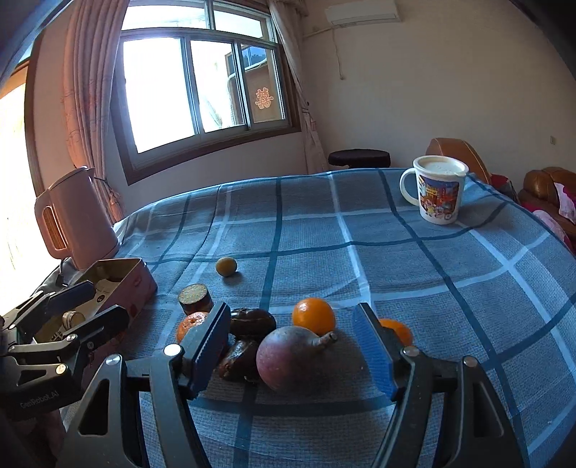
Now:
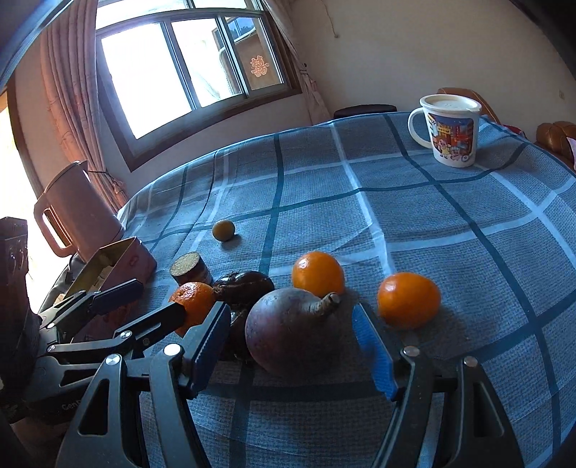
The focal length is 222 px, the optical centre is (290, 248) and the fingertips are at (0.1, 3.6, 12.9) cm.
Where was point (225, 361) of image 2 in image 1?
[231, 382]
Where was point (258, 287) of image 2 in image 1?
[264, 323]
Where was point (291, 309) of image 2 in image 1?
[299, 342]
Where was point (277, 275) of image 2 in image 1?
[275, 313]
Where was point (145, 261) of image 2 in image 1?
[147, 283]
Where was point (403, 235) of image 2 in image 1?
[385, 287]
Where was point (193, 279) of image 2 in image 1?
[201, 308]
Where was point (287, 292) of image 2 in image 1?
[294, 329]
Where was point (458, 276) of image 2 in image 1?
[429, 322]
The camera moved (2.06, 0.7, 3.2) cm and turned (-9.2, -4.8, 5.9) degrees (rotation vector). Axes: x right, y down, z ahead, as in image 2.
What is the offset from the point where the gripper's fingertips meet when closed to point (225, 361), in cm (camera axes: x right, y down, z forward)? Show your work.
Same point in image 1: (231, 382)
Lens distortion: large, but it has little effect on this depth
Without the rotation = (231, 382) rotated by (9.2, 4.8, -5.9) degrees = (265, 340)
Parallax in x = 265 - 225 = 40 px
Pixels from centre = 265 - 290 = -25 px
Depth = (focal length · move right - pixels from centre · move ahead) / parallax = (222 · 2.06 - (-25) · 3.2) / 40 = (457.32 - (-80)) / 40 = 537.32 / 40 = 13.4 cm
Right of the camera ≈ -4.5 cm
Down from the camera ≈ 7.8 cm
From the fingertips = (right, down, depth) - fingertips = (-4.5, 7.8, 13.4) - (0.1, 3.6, 12.9) = (-4.6, 4.2, 0.5) cm
Would the fingertips close on that exact spot? no
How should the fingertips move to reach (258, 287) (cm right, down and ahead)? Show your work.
Same point in image 1: (264, 323)
Lens distortion: small
Without the rotation = (264, 323) rotated by (9.2, 4.8, -5.9) degrees = (289, 286)
Parallax in x = 289 - 258 = 31 px
Pixels from centre = 289 - 290 = -1 px
Depth = (focal length · move right - pixels from centre · move ahead) / parallax = (222 · 2.06 - (-1) · 3.2) / 31 = (457.32 - (-3.2)) / 31 = 460.52 / 31 = 14.9 cm
Right of the camera = (x - centre x) · depth / focal length = (258 - 290) · 14.9 / 222 = -2.1 cm
Down from the camera = (y - centre y) · depth / focal length = (287 - 248) · 14.9 / 222 = 2.6 cm
From the fingertips = (right, down, depth) - fingertips = (-2.1, 2.6, 14.9) - (0.1, 3.6, 12.9) = (-2.2, -1.0, 2.0) cm
Would the fingertips close on that exact spot? no
